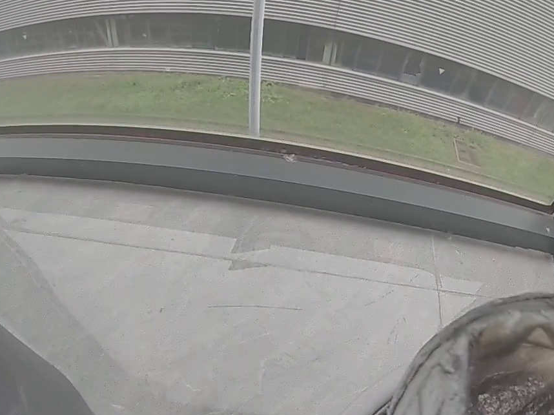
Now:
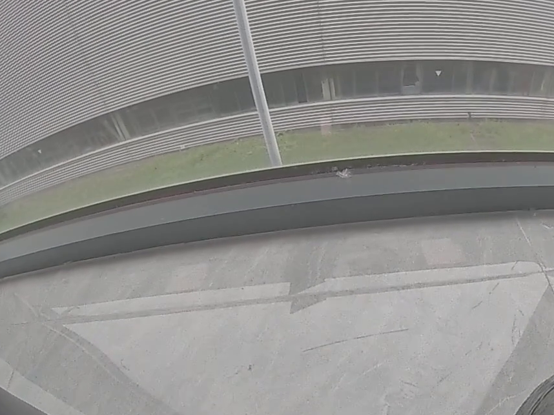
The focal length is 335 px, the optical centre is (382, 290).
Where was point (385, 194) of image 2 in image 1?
[320, 186]
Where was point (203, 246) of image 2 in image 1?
[150, 190]
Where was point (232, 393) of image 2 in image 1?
[141, 328]
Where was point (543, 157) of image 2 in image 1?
[477, 189]
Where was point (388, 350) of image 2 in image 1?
[279, 323]
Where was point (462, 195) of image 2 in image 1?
[388, 205]
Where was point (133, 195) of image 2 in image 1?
[99, 126]
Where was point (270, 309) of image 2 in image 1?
[192, 263]
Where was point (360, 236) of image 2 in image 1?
[288, 218]
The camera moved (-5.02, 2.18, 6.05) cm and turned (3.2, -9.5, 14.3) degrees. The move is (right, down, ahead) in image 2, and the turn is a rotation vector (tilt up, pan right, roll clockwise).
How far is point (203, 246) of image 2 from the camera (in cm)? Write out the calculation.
Match in image 1: (150, 190)
Lens distortion: too large to triangulate
Depth by eye ≈ 47.6 cm
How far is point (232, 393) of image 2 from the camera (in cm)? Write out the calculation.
Match in image 1: (141, 328)
Lens distortion: too large to triangulate
Depth by eye ≈ 33.5 cm
